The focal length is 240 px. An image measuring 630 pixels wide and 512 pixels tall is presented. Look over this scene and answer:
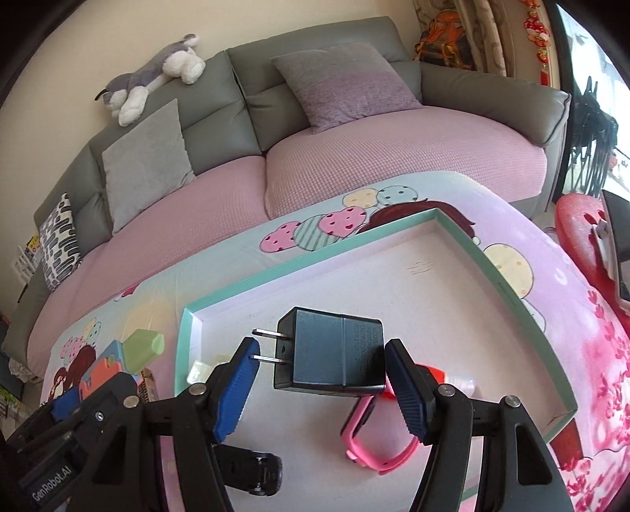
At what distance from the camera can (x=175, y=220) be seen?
0.501 meters

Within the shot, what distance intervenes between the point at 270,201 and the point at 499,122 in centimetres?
72.3

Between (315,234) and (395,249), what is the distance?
10.5 cm

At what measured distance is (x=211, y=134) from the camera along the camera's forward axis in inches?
28.09

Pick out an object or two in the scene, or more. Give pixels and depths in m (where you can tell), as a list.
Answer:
- black two-prong plug adapter (331, 358): 0.101 m
- pink wristband (378, 437): 0.138 m
- grey-and-white plush dog (154, 79)
- tray floor (394, 276): 0.220 m

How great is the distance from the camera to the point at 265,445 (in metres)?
0.153

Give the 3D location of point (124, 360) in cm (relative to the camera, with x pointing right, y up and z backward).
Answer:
(-12.4, -5.2, -11.0)

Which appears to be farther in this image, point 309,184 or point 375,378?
point 309,184

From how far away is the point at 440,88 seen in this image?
63.7cm

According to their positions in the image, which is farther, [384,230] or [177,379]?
[384,230]

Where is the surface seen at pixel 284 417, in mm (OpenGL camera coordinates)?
(-27, -108, -166)

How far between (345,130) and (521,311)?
2.036 ft

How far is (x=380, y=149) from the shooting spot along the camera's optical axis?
435mm

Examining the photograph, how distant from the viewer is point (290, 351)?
9.9 centimetres

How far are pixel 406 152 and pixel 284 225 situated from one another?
0.966 ft

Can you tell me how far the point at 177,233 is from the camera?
45.6 cm

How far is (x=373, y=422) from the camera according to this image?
0.480ft
